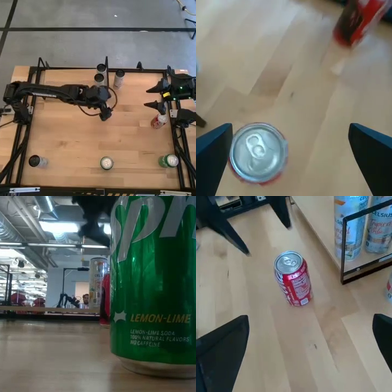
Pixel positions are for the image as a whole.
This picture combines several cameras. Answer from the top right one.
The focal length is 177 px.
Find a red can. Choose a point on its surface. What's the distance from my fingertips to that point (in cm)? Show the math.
Where the fingertips would meet: pixel (288, 130), depth: about 11.0 cm
Red can: pixel (257, 151), depth: about 16.9 cm
Ahead = object depth - fingertip depth = 16.9 - 11.0 = 5.9 cm
Right of the fingertips: about -2.4 cm
Down from the fingertips: about 3.0 cm
Total distance = sqrt(ahead^2 + right^2 + down^2) = sqrt(5.9^2 + (-2.4)^2 + 3.0^2) = 7.0 cm
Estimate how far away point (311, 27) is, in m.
0.392
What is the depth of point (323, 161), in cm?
29.0
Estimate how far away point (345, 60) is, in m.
0.367
